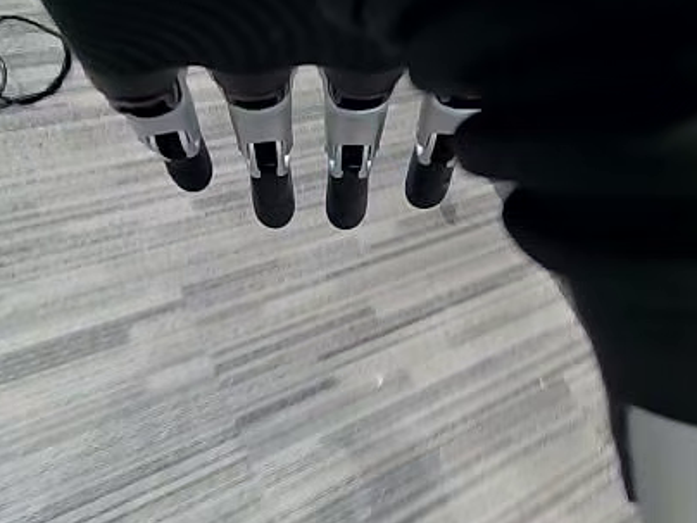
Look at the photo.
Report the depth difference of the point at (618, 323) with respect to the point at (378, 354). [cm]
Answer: -65.0cm
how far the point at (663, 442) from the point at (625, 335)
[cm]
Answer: 1.7cm
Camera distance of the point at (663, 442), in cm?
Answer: 7.1cm
